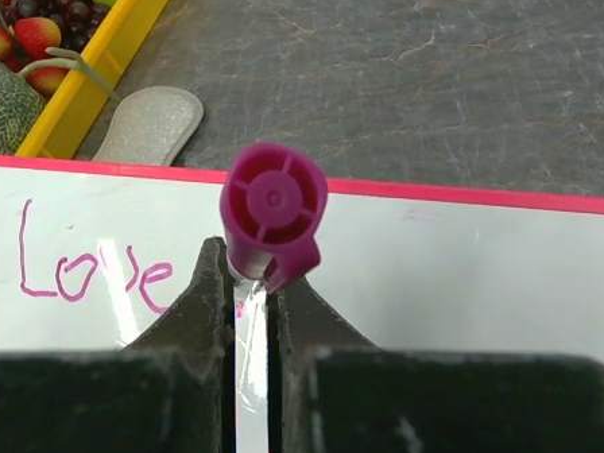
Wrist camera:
Input: Need depth of the spot at pixel <438, 138> from the camera.
Output: 0.421 m
Input: What's the 3D distance the spot at pixel <438, 138> to the spot at pixel <440, 243>?
Output: 0.242 m
Input: Need the farther of the spot at pixel <394, 279> and the spot at pixel <169, 146> from the camera.
Output: the spot at pixel <169, 146>
Input: Say whether the spot at pixel <542, 189> sits closer to the lens than the spot at pixel <537, 440> does. (yes/no)
Output: no
Input: From the camera's point of view, is the spot at pixel <440, 243> more than 0.098 m away? (yes/no)
Output: yes
Input: Where along the depth axis is the spot at pixel <33, 136>, counting from the camera?
Output: 0.429 m
